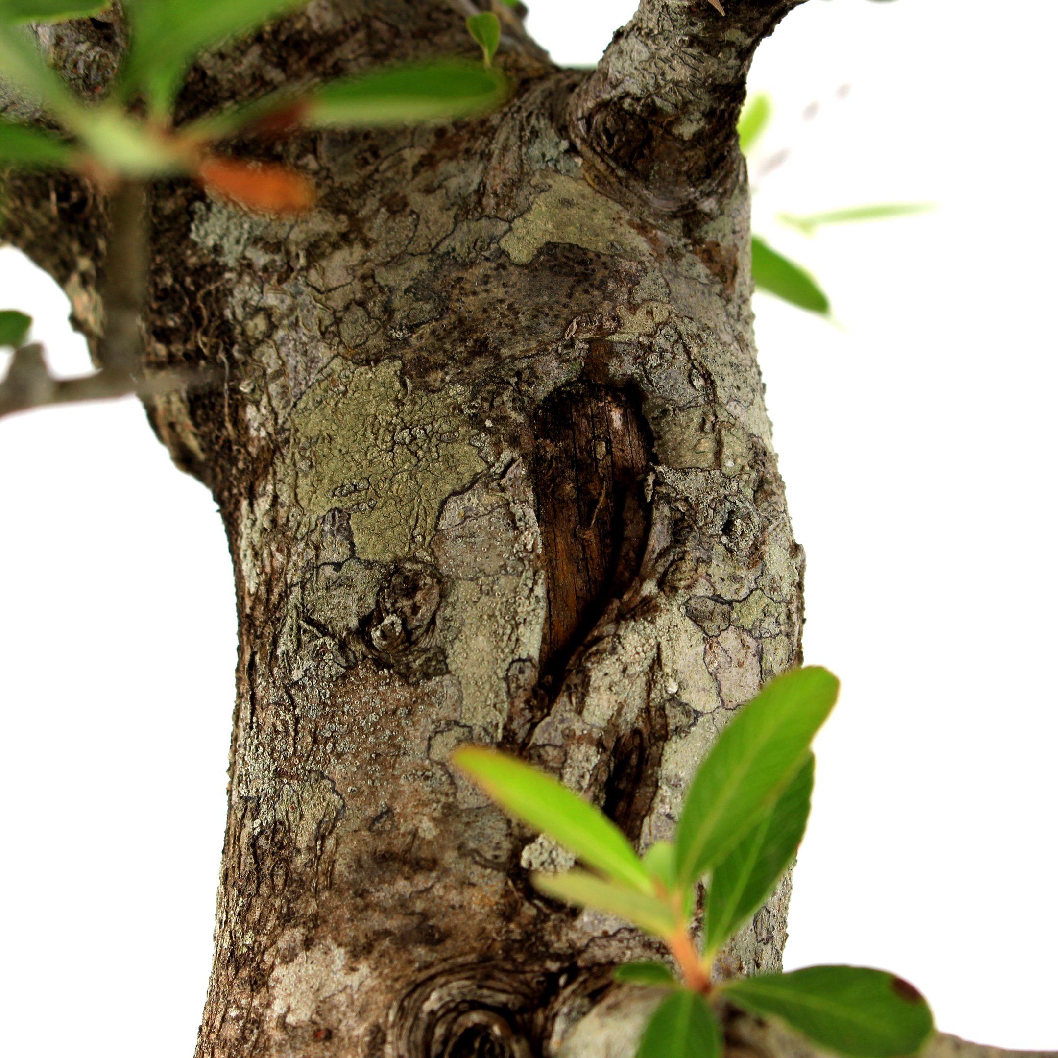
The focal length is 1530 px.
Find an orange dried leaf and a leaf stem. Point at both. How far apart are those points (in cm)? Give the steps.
Orange dried leaf: pixel (257, 185), depth ≈ 16.3 cm
Leaf stem: pixel (690, 962), depth ≈ 17.2 cm
Gap across the image ≈ 9.7 cm
Depth gap = 17.2 - 16.3 = 0.9 cm
Total distance = √(gap across the image² + depth gap²) = √(9.7² + 0.9²) = 9.7 cm
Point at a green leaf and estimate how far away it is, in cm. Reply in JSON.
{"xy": [750, 768], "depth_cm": 16.8}
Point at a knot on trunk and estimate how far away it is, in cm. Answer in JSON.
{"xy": [407, 621], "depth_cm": 23.8}
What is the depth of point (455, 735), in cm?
23.1
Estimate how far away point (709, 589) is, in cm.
24.4
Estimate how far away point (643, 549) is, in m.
0.25
